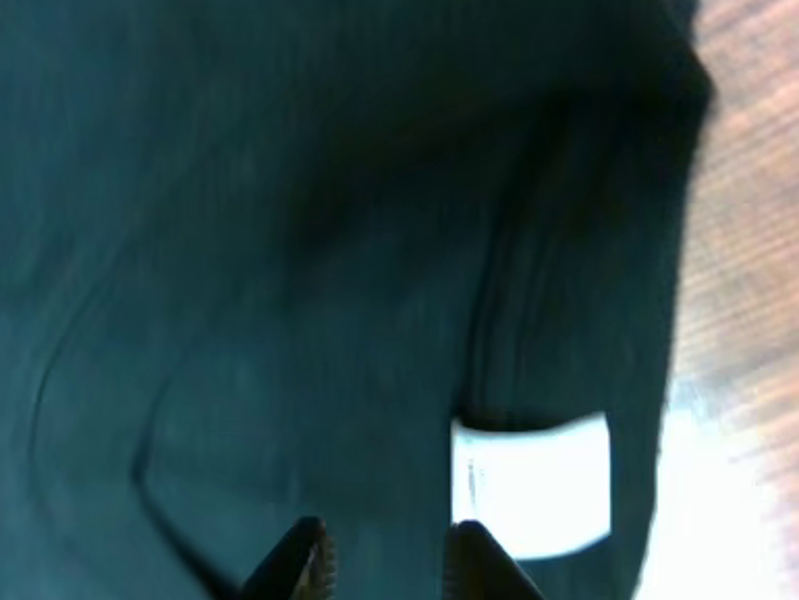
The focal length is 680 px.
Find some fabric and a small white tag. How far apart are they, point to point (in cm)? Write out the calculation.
Fabric: pixel (206, 208), depth: about 16.7 cm
Small white tag: pixel (532, 474), depth: about 17.9 cm
Difference in the image plane: about 10.8 cm
Depth difference = 17.9 - 16.7 = 1.2 cm
Straight-line distance = sqrt(difference in the image plane^2 + depth difference^2) = sqrt(10.8^2 + 1.2^2) = 10.9 cm
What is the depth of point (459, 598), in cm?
8.4
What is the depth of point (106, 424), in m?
0.192
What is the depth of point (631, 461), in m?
0.177
